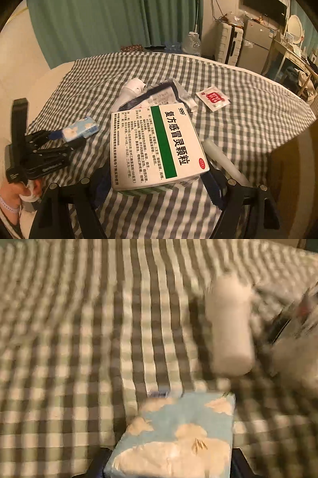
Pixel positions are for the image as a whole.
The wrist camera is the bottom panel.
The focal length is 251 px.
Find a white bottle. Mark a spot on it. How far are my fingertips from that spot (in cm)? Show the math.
Where the fingertips would meet: pixel (167, 455), depth ≈ 13.1 cm
White bottle: pixel (228, 326), depth ≈ 20.0 cm
Forward = object depth - fingertip depth = 20.0 - 13.1 = 6.9 cm
Right of the fingertips ≈ 5.1 cm
Down from the fingertips ≈ -8.7 cm
Straight-line distance = √(forward² + right² + down²) = √(6.9² + 5.1² + (-8.7)²) = 12.2 cm
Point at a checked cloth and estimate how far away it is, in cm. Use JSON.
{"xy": [15, 355], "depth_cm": 18.9}
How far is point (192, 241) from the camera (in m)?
0.304
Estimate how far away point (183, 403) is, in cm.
13.9
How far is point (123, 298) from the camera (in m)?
0.231
